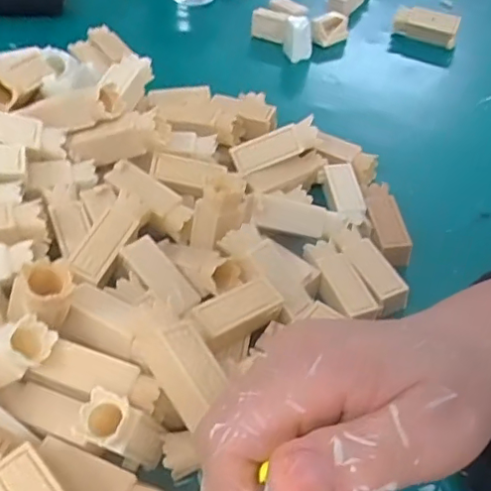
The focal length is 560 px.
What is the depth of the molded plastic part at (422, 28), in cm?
52.3
